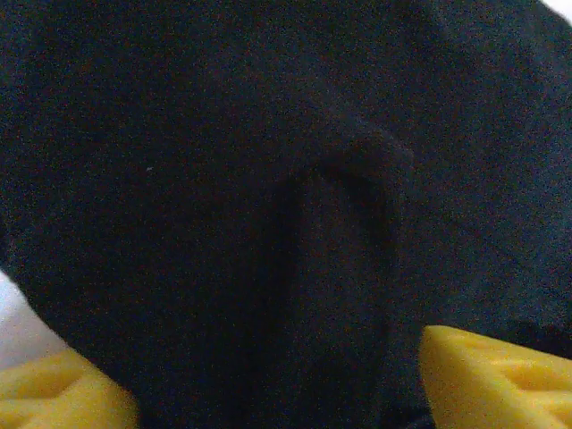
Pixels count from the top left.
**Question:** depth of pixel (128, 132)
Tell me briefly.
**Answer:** The z-distance from the camera to pixel (128, 132) is 3.3 inches.

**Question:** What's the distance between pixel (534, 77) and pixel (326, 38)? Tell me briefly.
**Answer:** Measured point to point, pixel (534, 77) and pixel (326, 38) are 4.1 inches apart.

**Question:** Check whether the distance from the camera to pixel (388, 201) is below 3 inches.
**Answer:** No.

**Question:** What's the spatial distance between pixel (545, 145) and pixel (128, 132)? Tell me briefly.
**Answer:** The segment joining pixel (545, 145) and pixel (128, 132) has a length of 6.8 inches.

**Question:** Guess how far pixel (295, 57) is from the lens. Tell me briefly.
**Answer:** The z-distance from the camera to pixel (295, 57) is 4.2 inches.

